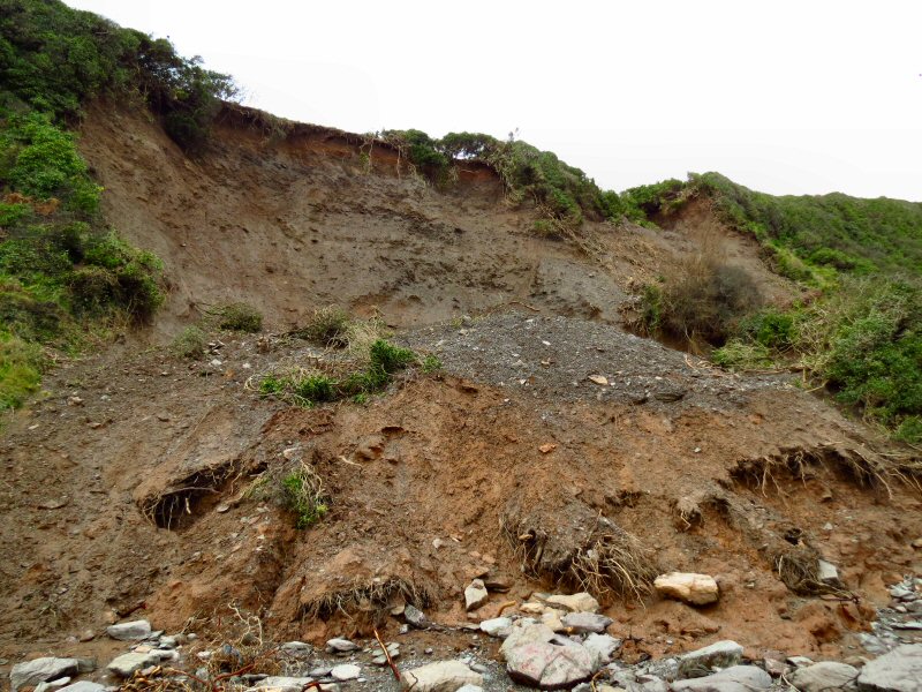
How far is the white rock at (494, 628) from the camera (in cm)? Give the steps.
Edge pixels: (479, 623), (512, 629)
Physical size ~ 24.6 cm
Size in the image = sqrt((512 - 479)**2 + (629 - 623)**2) = 34 px
Focal length ~ 610 px
Distance = focal length * physical size / size in the image = 610 * 24.6 / 34 = 441.4 cm
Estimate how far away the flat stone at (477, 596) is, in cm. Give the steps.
Edge pixels: (475, 578), (475, 609)
Physical size ~ 25.1 cm
Size in the image = 609 - 578 = 31 px
Distance = focal length * physical size / size in the image = 610 * 25.1 / 31 = 493.9 cm
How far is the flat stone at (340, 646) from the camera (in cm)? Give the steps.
Edge pixels: (325, 647), (359, 647)
Physical size ~ 23.9 cm
Size in the image = 359 - 325 = 34 px
Distance = focal length * physical size / size in the image = 610 * 23.9 / 34 = 428.8 cm
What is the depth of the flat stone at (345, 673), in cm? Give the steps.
Edge pixels: (330, 673), (361, 669)
Physical size ~ 20.4 cm
Size in the image = sqrt((361 - 330)**2 + (673 - 669)**2) = 31 px
Distance = focal length * physical size / size in the image = 610 * 20.4 / 31 = 401.4 cm
